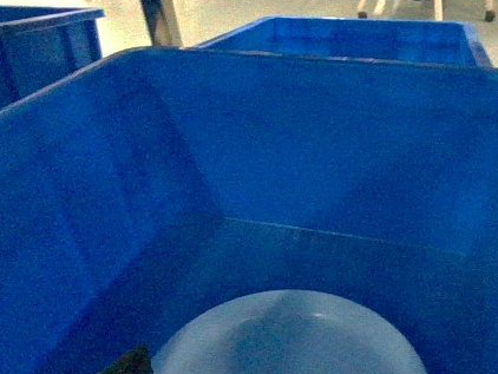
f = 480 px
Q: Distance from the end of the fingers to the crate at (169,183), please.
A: Roughly 388mm.
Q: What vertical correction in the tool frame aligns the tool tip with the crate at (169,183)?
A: Down by 95mm.
